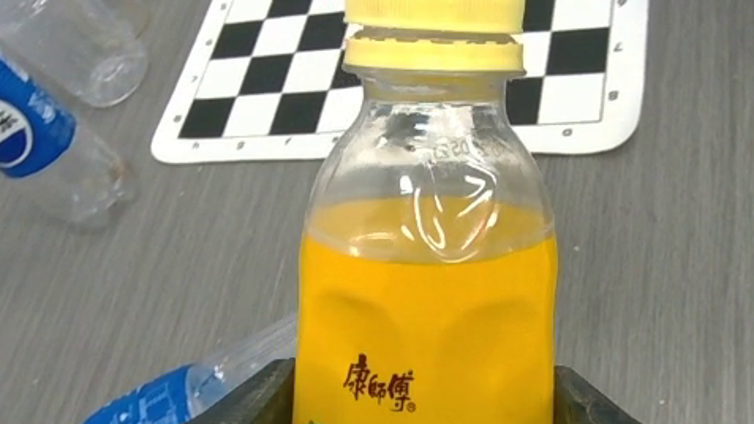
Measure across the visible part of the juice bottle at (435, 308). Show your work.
True size ≈ 4.5 cm
Endpoints: (299, 307), (552, 309)
Apparent size = √((552 - 299)² + (309 - 307)²) = 253 px
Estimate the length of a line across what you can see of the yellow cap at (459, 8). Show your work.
True size ≈ 2.8 cm
Endpoints: (347, 3), (522, 12)
Apparent size = √((522 - 347)² + (12 - 3)²) = 175 px
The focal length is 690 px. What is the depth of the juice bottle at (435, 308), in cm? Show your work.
Distance from the camera = focal length × true size / apparent size = 690 × 4.5 / 253 = 12.3 cm
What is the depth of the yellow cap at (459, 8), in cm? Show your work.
Distance from the camera = focal length × true size / apparent size = 690 × 2.8 / 175 = 11.0 cm
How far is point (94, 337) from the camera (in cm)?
43.7
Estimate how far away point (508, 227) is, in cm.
11.4
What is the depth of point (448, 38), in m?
0.106
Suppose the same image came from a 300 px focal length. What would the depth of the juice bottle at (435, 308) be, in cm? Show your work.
Distance from the camera = focal length × true size / apparent size = 300 × 4.5 / 253 = 5.3 cm
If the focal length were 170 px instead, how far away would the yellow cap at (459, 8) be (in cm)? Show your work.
Distance from the camera = focal length × true size / apparent size = 170 × 2.8 / 175 = 2.7 cm
